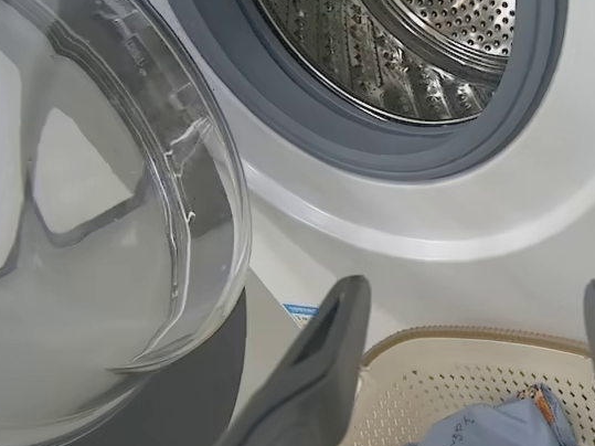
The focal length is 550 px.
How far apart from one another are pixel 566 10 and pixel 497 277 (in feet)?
0.78

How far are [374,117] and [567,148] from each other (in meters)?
0.20

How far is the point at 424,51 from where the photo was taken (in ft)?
2.08

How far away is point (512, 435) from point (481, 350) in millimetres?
81

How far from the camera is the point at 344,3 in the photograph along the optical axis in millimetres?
593

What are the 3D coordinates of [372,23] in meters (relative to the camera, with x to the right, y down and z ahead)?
(0.081, -0.225, 0.613)

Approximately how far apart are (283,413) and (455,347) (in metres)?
0.47

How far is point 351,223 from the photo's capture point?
0.54 metres

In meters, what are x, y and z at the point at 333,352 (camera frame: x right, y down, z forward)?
(0.006, 0.020, 0.089)

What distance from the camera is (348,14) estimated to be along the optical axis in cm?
59.1

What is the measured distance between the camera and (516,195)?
15.69 inches

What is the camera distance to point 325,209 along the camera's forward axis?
0.55m

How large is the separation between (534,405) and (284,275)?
0.32m

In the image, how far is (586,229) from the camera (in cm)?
35.5

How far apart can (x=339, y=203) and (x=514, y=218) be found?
17.8 centimetres

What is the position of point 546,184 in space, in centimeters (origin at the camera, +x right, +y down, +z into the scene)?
(17.9, -2.7, 37.2)

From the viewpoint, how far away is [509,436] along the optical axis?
1.482 feet

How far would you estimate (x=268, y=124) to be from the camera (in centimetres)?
50.8
